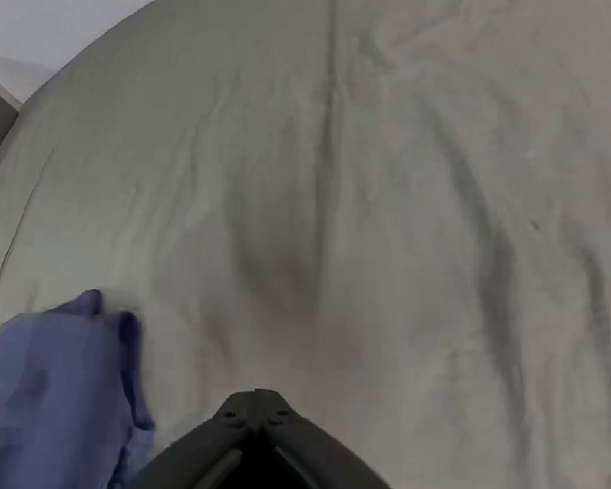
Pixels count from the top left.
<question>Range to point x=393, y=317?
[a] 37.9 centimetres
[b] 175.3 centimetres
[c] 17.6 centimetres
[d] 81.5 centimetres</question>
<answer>c</answer>
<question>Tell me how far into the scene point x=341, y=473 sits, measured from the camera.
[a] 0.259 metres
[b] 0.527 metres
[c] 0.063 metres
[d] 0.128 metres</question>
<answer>c</answer>
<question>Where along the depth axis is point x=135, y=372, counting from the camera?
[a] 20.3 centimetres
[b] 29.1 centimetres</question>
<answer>a</answer>
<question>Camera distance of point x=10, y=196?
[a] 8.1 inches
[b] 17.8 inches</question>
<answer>b</answer>
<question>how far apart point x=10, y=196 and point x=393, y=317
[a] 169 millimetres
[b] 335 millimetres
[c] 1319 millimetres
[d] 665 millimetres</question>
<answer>d</answer>
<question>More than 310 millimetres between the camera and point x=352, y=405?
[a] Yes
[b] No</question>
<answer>b</answer>
